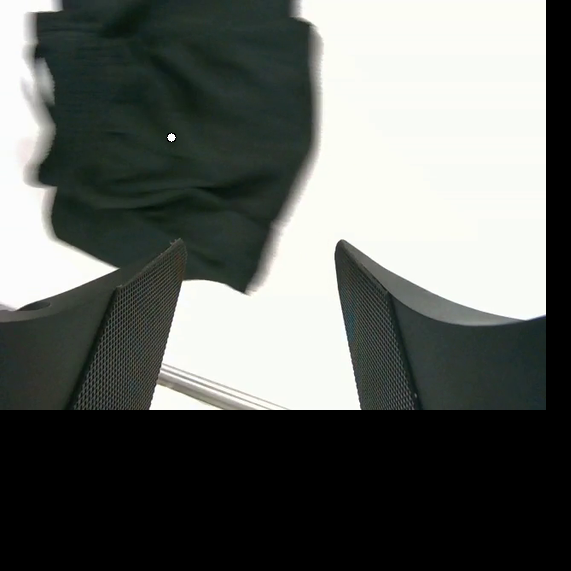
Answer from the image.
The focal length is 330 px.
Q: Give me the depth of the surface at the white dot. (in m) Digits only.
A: 0.297
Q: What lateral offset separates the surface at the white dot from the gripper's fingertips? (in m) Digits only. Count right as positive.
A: -0.087
